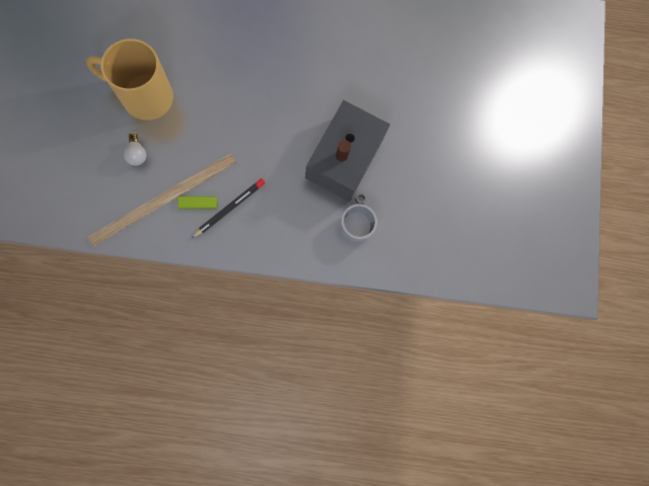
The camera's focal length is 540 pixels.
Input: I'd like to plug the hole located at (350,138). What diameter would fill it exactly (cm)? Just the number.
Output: 1.4
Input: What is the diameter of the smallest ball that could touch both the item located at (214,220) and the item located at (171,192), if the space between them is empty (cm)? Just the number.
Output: 4.5
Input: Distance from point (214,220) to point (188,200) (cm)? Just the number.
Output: 5.0
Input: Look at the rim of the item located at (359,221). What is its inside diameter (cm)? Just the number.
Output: 4.6
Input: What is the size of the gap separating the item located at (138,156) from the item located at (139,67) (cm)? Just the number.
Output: 3.0
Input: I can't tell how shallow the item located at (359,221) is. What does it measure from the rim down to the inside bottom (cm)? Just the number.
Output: 3.3
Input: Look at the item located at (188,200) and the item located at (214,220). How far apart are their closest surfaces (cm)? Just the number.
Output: 0.6
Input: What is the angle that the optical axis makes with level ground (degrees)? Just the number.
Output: 78
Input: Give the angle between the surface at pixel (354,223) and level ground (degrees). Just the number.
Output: 0
